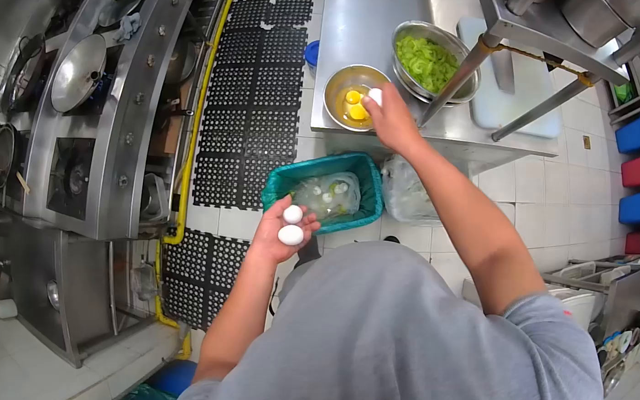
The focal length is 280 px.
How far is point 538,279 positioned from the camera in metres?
0.25

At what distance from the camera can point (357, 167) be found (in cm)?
125.0

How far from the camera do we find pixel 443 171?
42.1 centimetres

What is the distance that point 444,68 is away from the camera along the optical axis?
1.989ft

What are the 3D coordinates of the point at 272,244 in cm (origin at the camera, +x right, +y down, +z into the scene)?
(-9.4, 8.9, 55.1)

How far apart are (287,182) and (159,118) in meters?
0.75

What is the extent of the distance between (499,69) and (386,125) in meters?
0.51

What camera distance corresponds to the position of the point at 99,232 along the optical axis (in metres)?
0.73

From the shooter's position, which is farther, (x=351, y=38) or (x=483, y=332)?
(x=351, y=38)

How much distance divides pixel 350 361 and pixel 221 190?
55.24 inches

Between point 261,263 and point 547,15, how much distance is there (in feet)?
2.06

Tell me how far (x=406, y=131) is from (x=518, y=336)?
37.5 centimetres

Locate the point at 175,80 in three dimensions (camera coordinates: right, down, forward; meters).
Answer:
(-0.824, -0.652, 1.326)

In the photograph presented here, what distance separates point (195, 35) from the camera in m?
1.29

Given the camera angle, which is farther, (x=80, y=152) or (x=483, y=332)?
(x=80, y=152)

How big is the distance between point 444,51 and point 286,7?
1.41m

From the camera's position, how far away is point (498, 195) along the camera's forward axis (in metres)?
1.45

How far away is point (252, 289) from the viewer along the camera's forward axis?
473mm

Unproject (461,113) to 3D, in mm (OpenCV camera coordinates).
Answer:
(384, -225, 665)

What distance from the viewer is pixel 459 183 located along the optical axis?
40.5cm
